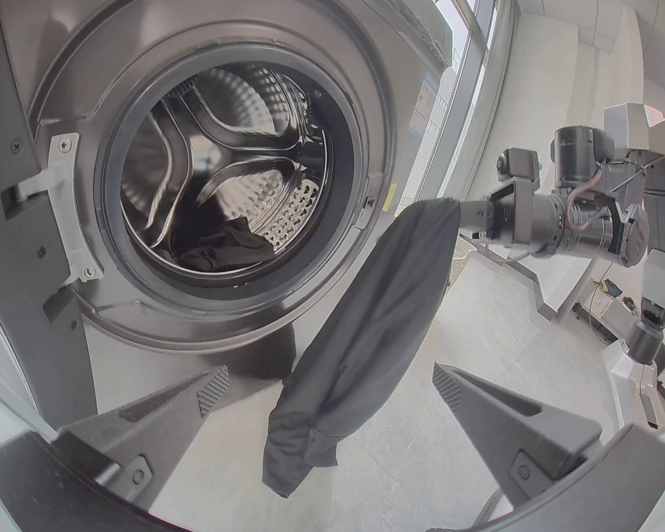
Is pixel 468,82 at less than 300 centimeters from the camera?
Yes.
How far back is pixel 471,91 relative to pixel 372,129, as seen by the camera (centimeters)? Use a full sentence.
Pixel 471,91 is farther from the camera than pixel 372,129 by 111 centimeters.
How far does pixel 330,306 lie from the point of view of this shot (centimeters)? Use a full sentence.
The estimated depth of pixel 330,306 from the camera is 46 centimeters.
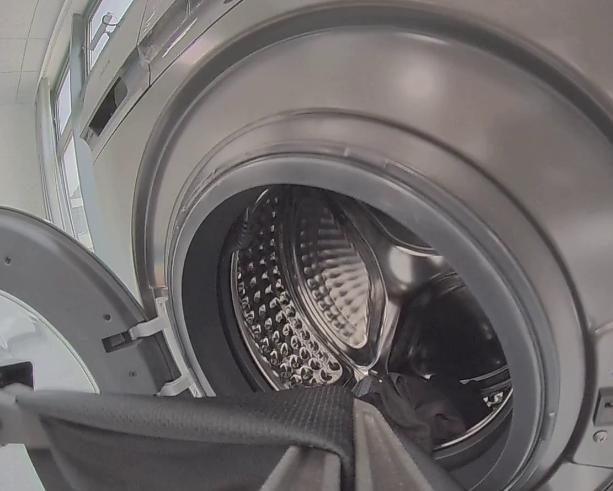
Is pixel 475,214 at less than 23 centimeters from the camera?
Yes.
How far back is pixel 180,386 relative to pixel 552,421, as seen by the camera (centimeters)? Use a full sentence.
Pixel 180,386 is farther from the camera than pixel 552,421 by 21 centimeters.
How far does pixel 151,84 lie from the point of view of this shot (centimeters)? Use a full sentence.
The estimated depth of pixel 151,84 from the camera is 21 centimeters.
